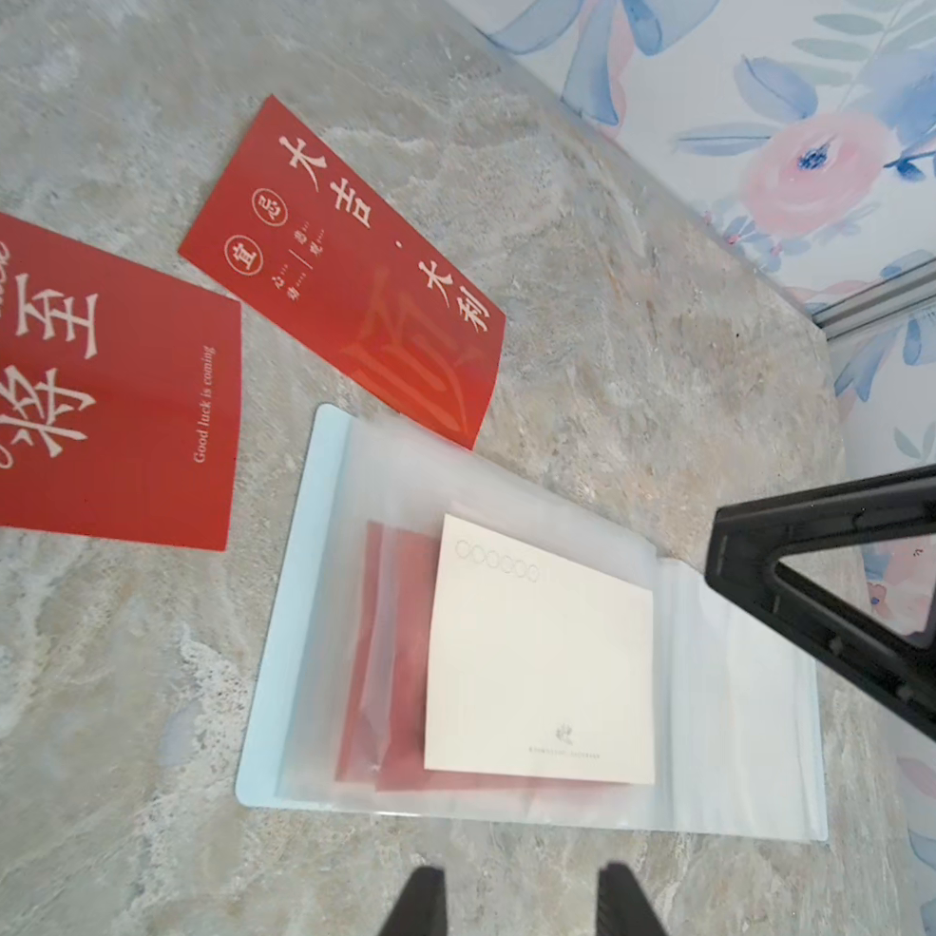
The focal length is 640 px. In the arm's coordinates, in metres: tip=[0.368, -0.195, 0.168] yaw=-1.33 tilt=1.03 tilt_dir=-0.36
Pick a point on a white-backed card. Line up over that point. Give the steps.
White-backed card: pixel (540, 631)
Spot straight below the gripper: (189, 816)
Offset right in the image ≈ 0.126 m
Offset up in the image ≈ 0.065 m
Image right, in the arm's axes = (cos(yaw), sin(yaw)) = (cos(-1.33), sin(-1.33)) = (0.238, -0.971)
Image up, in the arm's axes = (-sin(yaw), cos(yaw)) = (0.971, 0.238)
Move = offset right × image right + offset up × image up = 0.126 × (0.238, -0.971) + 0.065 × (0.971, 0.238) = (0.093, -0.107) m
Target = tip + move = (0.368, -0.195) + (0.093, -0.107) = (0.461, -0.302) m
Length of the move = √(0.093² + (-0.107)²) = 0.142 m
Already lined up (within 0.02 m)? 0.142 ≥ 0.02, so no
